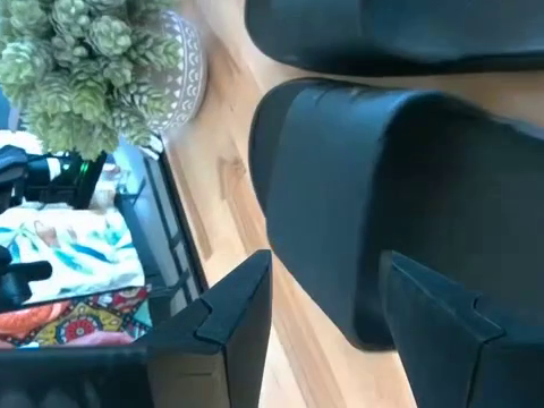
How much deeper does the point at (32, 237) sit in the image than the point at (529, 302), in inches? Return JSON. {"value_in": 78.1}
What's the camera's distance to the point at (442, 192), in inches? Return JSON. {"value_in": 5.7}
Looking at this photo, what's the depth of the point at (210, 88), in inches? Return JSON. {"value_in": 11.9}
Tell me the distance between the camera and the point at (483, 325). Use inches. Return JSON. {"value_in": 2.4}
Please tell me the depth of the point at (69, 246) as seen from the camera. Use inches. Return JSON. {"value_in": 85.6}
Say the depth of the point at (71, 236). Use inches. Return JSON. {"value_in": 87.5}
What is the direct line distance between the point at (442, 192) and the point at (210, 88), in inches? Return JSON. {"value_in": 8.5}
